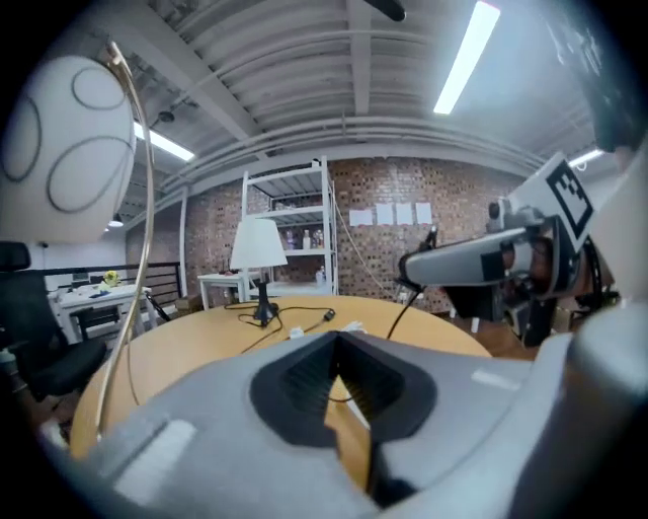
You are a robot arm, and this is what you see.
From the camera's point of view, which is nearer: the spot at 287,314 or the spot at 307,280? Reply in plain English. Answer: The spot at 287,314 is in front.
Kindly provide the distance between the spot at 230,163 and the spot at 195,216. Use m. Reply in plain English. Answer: roughly 1.13 m
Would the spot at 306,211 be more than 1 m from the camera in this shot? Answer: Yes.
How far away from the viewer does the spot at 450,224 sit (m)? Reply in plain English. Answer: The camera is 1.66 m from the spot at 450,224.
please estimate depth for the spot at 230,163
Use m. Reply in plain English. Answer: 1.95 m.
